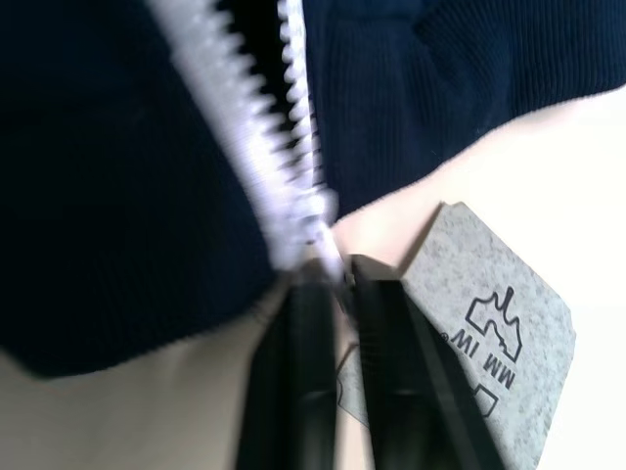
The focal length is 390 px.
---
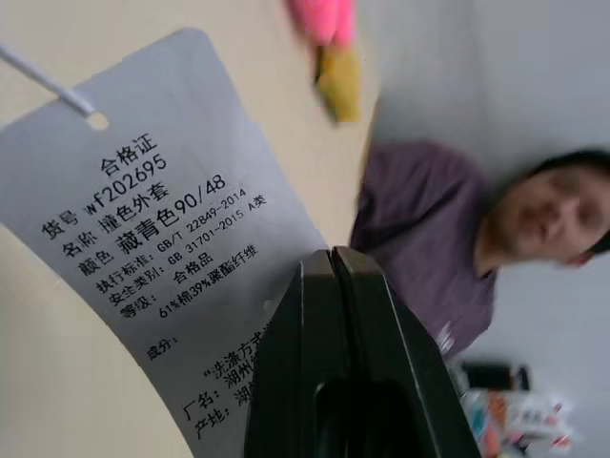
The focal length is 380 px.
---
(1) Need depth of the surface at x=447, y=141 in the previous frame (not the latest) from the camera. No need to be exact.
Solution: approximately 0.11 meters
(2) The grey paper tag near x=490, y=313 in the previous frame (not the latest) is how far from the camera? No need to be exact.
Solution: approximately 0.12 meters
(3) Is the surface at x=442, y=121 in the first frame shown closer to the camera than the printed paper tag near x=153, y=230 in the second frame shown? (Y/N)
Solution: N
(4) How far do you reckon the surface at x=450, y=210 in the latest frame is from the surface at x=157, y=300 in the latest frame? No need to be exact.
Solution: approximately 0.77 meters
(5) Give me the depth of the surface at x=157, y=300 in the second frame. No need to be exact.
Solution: approximately 0.09 meters
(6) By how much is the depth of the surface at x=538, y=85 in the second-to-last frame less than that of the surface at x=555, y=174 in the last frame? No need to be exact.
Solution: 0.61 meters
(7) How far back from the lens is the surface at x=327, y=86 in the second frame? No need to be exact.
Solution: approximately 0.47 meters
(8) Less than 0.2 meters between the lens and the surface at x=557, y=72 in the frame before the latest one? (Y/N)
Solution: Y
